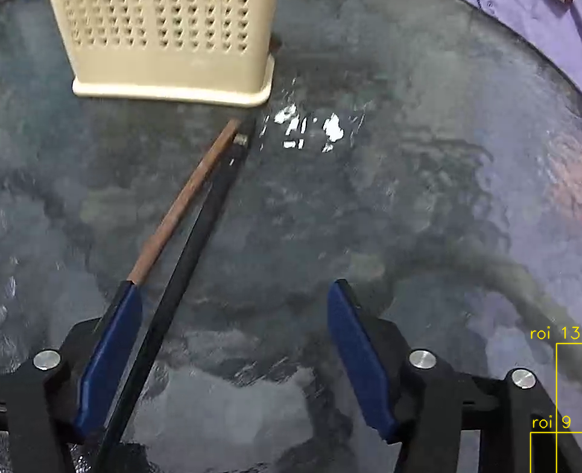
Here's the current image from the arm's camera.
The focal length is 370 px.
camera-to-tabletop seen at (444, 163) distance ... 21 centimeters
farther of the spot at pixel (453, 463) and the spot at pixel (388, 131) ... The spot at pixel (388, 131)
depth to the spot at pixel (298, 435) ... 12 centimeters
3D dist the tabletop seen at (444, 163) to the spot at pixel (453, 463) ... 19 centimeters
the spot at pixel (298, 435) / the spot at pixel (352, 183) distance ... 12 centimeters
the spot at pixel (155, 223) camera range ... 16 centimeters
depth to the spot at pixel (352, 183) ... 19 centimeters
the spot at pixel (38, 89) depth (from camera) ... 20 centimeters
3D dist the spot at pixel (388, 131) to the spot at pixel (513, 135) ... 11 centimeters
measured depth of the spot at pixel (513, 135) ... 24 centimeters
